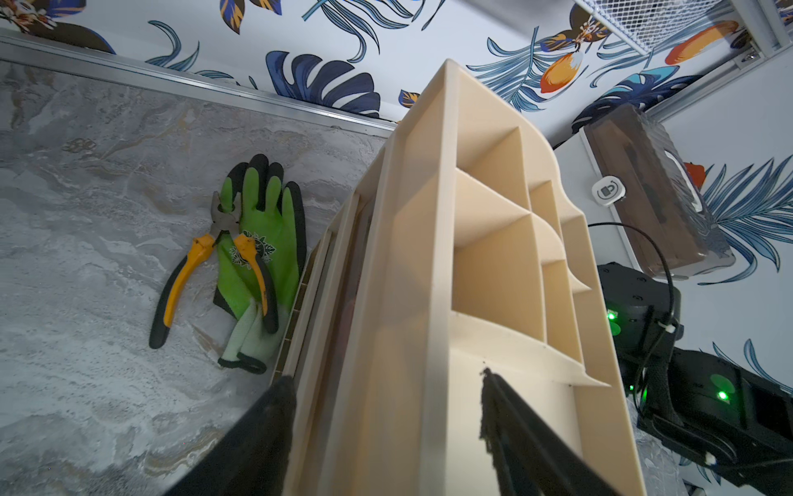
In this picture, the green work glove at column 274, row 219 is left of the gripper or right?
Relative to the gripper, the green work glove at column 274, row 219 is on the left.
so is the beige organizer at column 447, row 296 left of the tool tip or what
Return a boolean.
false
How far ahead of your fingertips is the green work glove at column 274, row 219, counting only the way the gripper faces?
The along-axis distance from the fingertips to the green work glove at column 274, row 219 works out to 24.9 centimetres.
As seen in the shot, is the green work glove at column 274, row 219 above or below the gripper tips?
In the shot, the green work glove at column 274, row 219 is above the gripper tips.
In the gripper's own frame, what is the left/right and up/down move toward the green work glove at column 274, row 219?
The sideways and vertical offset from the gripper's axis to the green work glove at column 274, row 219 is 14.2 centimetres left and 5.0 centimetres down.
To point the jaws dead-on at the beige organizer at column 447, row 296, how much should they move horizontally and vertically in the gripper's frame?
The alignment correction needed for the beige organizer at column 447, row 296 in the end effector's frame is 1.8 centimetres right and 3.2 centimetres up.
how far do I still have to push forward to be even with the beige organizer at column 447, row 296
The remaining forward travel before the fingers are even with the beige organizer at column 447, row 296 is 0.8 centimetres.
